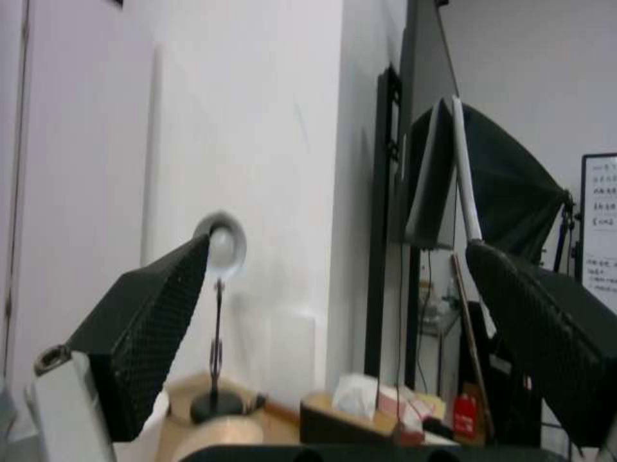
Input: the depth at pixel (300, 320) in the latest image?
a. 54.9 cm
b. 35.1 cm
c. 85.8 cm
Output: c.
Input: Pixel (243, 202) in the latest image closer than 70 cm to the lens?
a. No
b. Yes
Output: a.
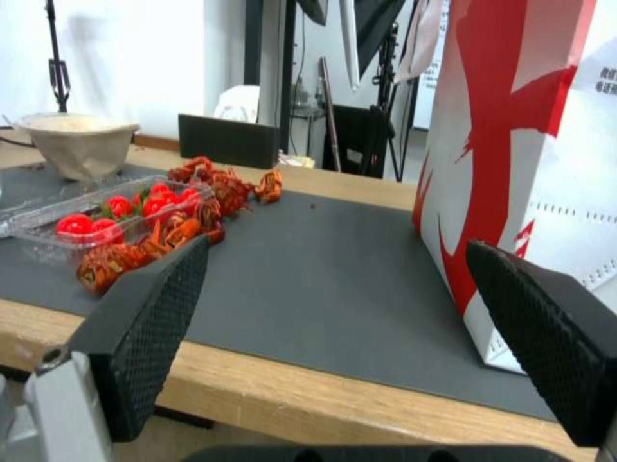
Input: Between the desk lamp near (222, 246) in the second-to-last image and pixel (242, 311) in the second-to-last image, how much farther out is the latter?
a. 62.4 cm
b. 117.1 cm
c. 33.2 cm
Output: c.
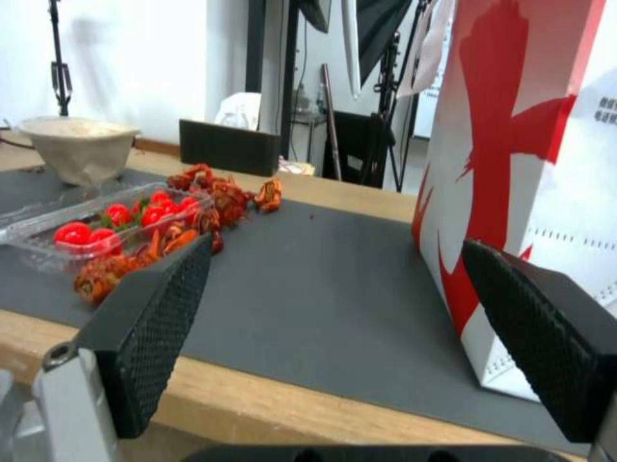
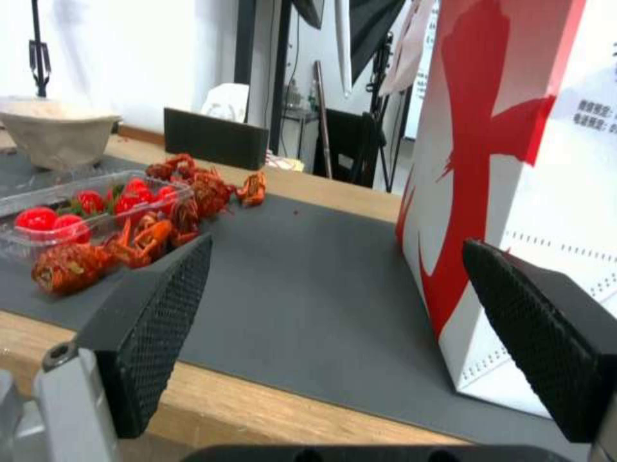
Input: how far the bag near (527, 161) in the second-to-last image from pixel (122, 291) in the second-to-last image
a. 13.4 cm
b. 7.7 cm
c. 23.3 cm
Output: c.
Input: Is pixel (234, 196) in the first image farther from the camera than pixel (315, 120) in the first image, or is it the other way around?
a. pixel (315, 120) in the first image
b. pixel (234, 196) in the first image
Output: b.
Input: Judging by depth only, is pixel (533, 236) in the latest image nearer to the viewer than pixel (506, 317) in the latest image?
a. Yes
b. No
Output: b.
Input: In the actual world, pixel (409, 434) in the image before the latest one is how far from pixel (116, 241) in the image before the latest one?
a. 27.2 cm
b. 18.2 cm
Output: a.
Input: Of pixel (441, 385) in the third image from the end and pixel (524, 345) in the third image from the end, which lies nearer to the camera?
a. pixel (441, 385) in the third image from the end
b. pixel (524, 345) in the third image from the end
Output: b.
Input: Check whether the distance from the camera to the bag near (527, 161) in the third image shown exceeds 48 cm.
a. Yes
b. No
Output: b.
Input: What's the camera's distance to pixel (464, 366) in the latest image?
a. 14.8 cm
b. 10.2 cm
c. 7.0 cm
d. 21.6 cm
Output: d.
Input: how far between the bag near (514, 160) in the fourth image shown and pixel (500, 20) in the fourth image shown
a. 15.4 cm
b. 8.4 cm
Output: b.
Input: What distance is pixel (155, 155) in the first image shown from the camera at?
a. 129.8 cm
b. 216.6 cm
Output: a.
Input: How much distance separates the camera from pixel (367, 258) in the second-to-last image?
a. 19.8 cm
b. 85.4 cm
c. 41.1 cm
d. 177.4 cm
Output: c.
